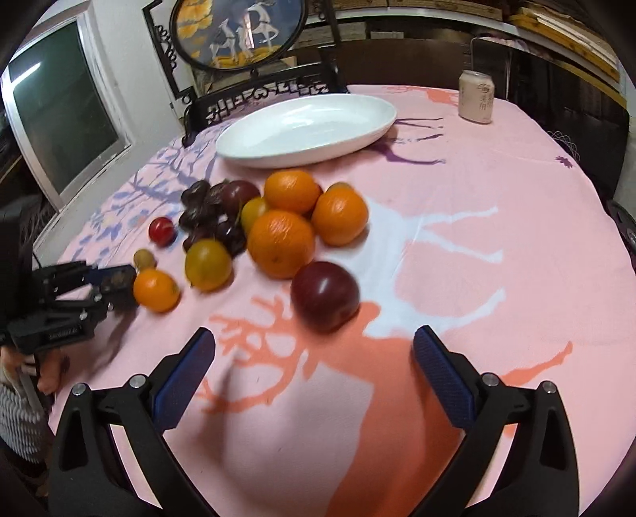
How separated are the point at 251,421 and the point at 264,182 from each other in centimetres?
23.0

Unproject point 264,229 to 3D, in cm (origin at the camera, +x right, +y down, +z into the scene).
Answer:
(-3.1, -1.9, 14.8)

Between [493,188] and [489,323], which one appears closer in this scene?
[489,323]

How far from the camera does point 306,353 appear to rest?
0.130m

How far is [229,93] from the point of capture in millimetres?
444

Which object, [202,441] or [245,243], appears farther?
[245,243]

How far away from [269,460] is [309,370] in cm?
5.7

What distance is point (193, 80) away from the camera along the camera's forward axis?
110.5 cm

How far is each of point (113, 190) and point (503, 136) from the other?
5.071ft

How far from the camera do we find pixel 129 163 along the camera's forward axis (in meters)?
0.986

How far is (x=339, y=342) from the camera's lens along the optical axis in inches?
5.16

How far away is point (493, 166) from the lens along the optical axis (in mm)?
205

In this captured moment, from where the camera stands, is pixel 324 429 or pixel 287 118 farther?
pixel 287 118

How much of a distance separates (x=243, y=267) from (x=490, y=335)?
0.176 m

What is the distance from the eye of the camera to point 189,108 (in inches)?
17.30

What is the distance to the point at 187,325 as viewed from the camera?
15.4cm

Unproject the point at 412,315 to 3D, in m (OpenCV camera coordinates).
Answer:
(0.056, 0.032, 0.132)

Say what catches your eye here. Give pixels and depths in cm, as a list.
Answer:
- dark red plum (325, 296): 11.9 cm
- pink tablecloth (497, 206): 16.7 cm
